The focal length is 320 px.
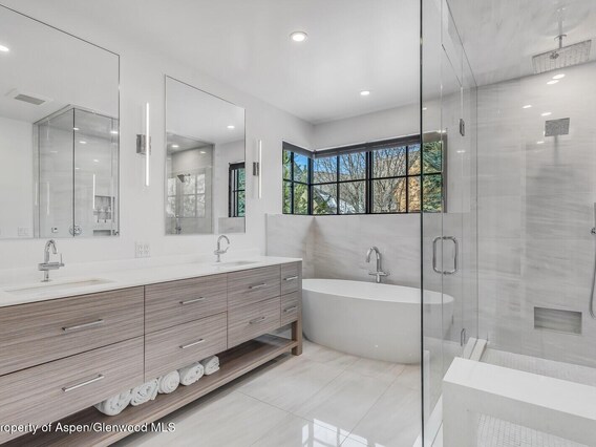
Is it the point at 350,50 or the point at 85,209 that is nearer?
the point at 85,209

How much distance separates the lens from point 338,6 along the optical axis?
204cm

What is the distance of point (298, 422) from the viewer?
192cm

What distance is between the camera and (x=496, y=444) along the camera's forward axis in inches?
51.8

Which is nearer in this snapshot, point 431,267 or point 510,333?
point 431,267

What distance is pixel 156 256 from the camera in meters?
2.45

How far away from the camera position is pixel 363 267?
384 cm

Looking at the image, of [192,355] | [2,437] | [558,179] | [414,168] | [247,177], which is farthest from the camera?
[414,168]

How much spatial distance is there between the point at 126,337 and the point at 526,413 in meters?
1.78

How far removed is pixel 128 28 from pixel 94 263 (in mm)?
1627

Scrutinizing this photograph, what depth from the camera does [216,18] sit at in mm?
2124

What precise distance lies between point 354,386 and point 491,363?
36.0 inches

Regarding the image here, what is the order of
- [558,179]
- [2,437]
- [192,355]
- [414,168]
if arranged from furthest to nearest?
1. [414,168]
2. [558,179]
3. [192,355]
4. [2,437]

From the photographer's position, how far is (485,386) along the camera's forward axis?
1347 millimetres

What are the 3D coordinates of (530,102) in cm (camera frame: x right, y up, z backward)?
(175, 92, -251)

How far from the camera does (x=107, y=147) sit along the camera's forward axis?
7.07ft

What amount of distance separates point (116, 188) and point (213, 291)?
1.00 m

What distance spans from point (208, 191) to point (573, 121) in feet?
9.38

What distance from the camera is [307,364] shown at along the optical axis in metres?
2.71

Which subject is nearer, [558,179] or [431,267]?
[431,267]

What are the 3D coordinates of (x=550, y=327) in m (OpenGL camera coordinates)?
(1.85, -0.77, -2.45)

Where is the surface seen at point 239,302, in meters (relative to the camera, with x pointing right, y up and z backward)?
(-0.43, -0.58, -2.33)

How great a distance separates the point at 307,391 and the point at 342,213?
2.47 metres
